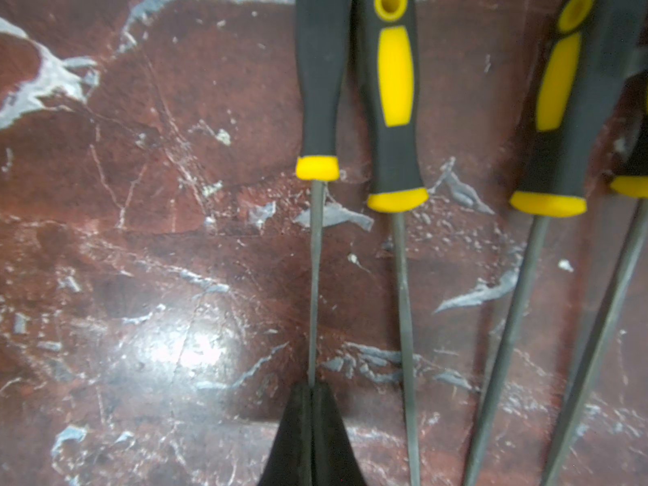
**Question:** what depth is pixel [261, 284] at
**Answer:** about 94 millimetres

**Question:** what depth is pixel [442, 443] at
**Answer:** about 110 millimetres

**Question:** Depth reading at pixel [355, 379]?
**Answer:** about 103 millimetres

**Question:** Is the camera more than 150 millimetres away from pixel [108, 190]? (Y/N)
**Answer:** N

**Question:** Can you tell how far pixel [9, 223] is from the camera?
**Answer:** about 84 millimetres

**Question:** So is pixel [271, 153] further from the camera than 50 millimetres, would you say? (Y/N)
**Answer:** Y

